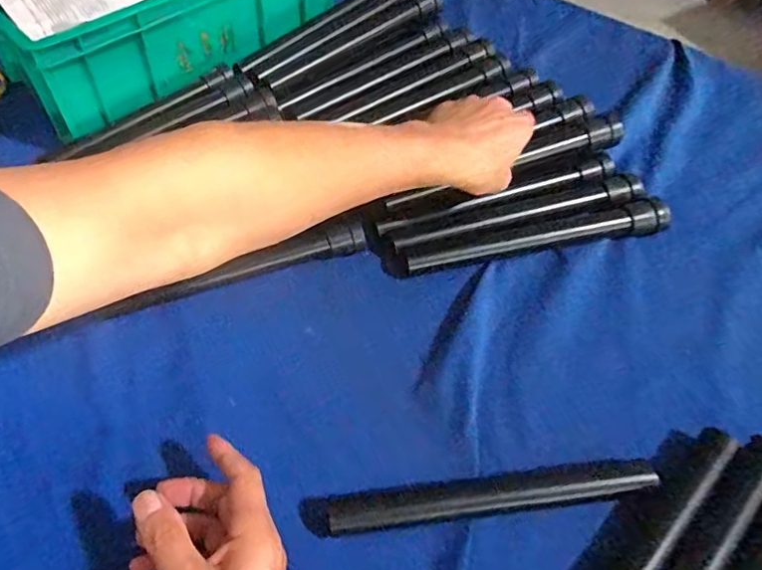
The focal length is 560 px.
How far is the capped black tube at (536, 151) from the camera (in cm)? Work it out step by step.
Edges: (400, 216), (605, 114)
Actual size ≈ 22.4 cm
Size in the image = √((605 − 400)² + (216 − 114)²) = 229 px
Depth = focal length × actual size ÷ size in the image = 560 × 22.4 ÷ 229 = 54.8 cm
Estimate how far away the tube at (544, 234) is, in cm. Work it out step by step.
Edges: (387, 272), (670, 212)
Actual size ≈ 26.8 cm
Size in the image = √((670 − 387)² + (272 − 212)²) = 289 px
Depth = focal length × actual size ÷ size in the image = 560 × 26.8 ÷ 289 = 51.9 cm
